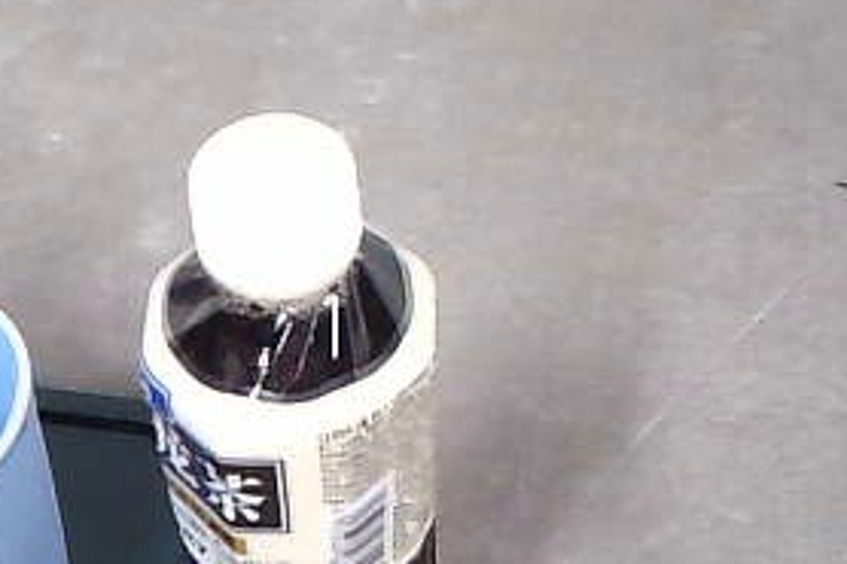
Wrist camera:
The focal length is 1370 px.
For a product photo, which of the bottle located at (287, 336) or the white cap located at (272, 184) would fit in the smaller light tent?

The white cap

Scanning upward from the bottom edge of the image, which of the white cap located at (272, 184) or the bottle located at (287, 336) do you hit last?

The white cap

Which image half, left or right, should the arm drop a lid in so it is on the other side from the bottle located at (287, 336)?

Right

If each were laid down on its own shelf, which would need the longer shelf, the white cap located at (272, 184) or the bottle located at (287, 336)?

The bottle

